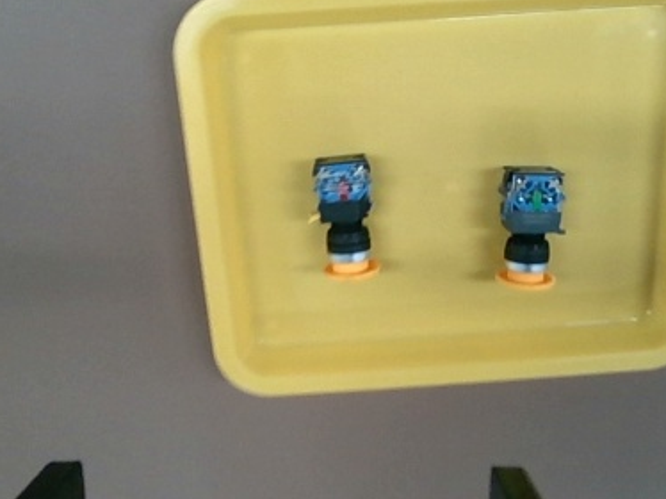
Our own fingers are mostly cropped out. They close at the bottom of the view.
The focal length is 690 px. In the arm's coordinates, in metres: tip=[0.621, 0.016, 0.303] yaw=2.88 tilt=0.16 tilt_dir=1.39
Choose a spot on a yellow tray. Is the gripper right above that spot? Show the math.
Yellow tray: at (590, 72)
Where the gripper would land: (312, 193)
Error right in the picture: about 0.178 m
Error up in the picture: about 0.078 m
Picture right, in the arm's axes = (cos(yaw), sin(yaw)) = (cos(2.88), sin(2.88)) = (-0.966, 0.259)
Picture up, in the arm's axes = (-sin(yaw), cos(yaw)) = (-0.259, -0.966)
Move = error right * picture right + error up * picture up = 0.178 * (-0.966, 0.259) + 0.078 * (-0.259, -0.966) = (-0.192, -0.029) m
New position = tip + move = (0.621, 0.016) + (-0.192, -0.029) = (0.429, -0.013) m
Length of the move = sqrt((-0.192)^2 + (-0.029)^2) = 0.194 m
Lined up (within 0.02 m)? 0.194 >= 0.02, so no
